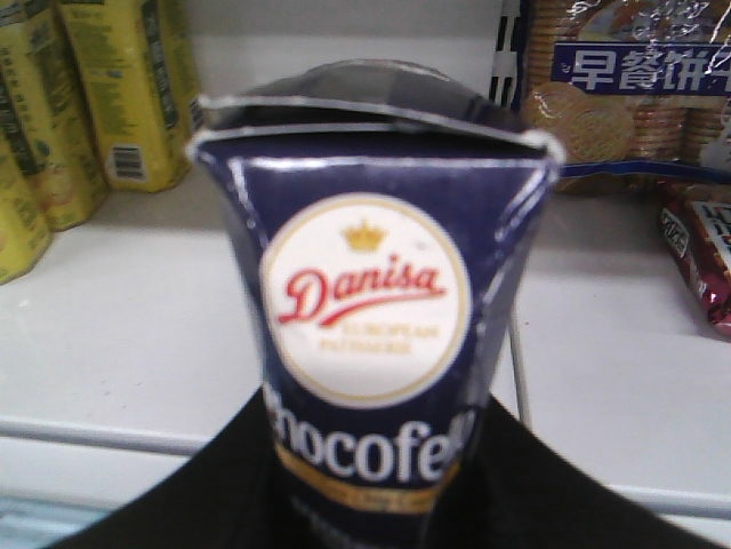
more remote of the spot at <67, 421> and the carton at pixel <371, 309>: spot at <67, 421>
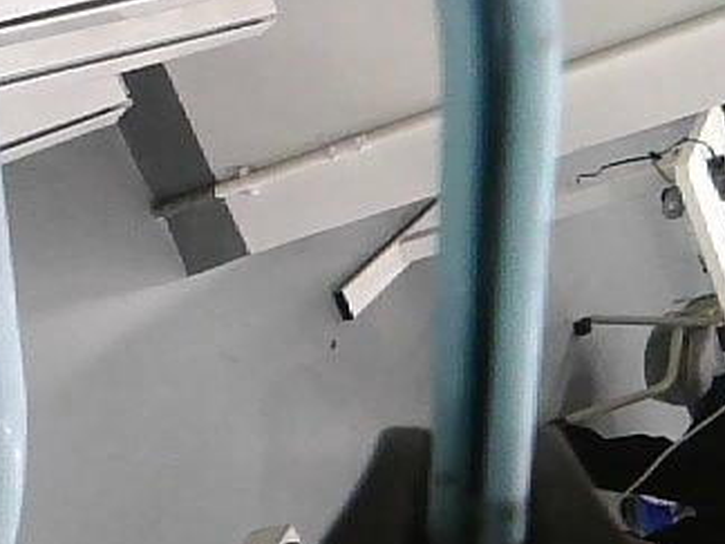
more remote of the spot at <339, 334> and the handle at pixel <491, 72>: spot at <339, 334>
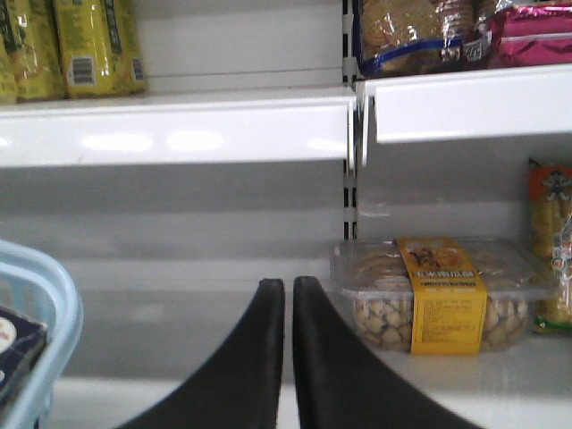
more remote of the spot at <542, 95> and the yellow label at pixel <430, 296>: yellow label at pixel <430, 296>
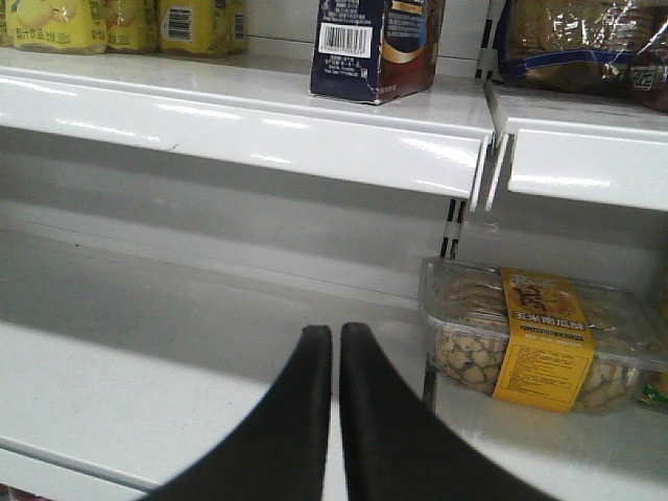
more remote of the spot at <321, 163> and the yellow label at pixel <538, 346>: yellow label at pixel <538, 346>
